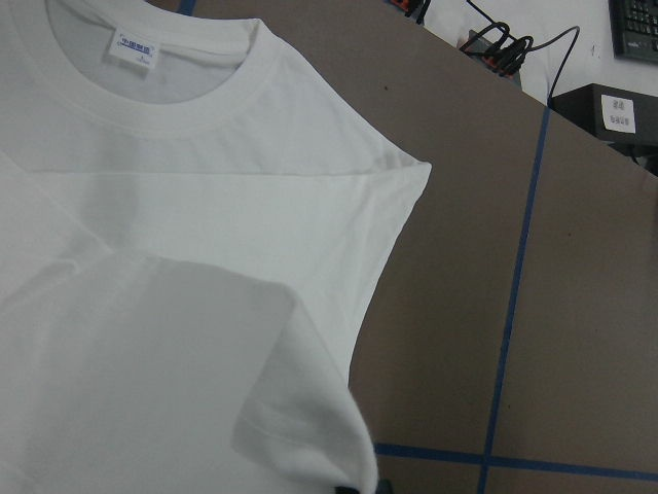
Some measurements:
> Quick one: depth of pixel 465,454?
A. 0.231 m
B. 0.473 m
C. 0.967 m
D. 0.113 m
B
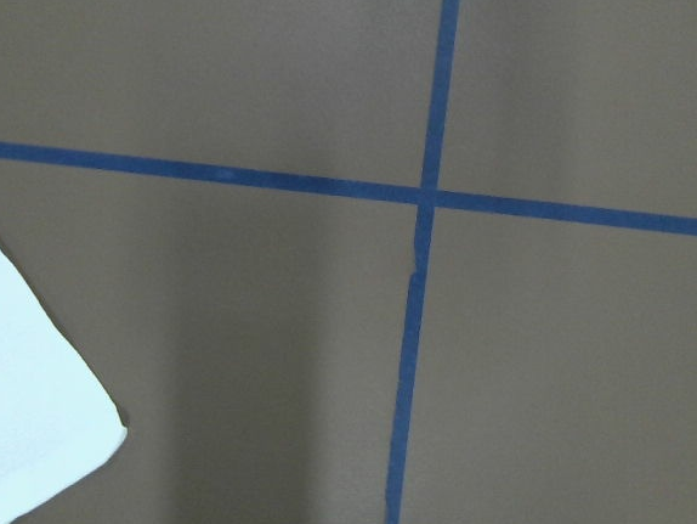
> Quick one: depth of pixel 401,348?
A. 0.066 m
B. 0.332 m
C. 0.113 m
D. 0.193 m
B
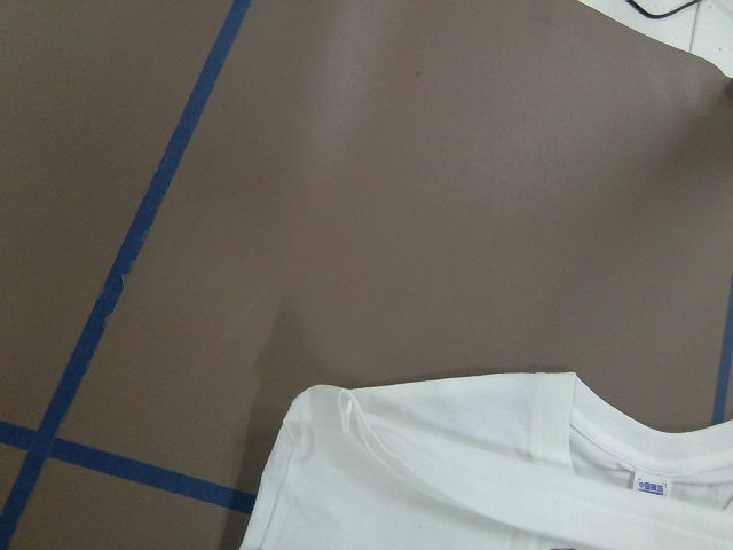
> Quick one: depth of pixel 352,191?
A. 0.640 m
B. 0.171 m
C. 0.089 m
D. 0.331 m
D
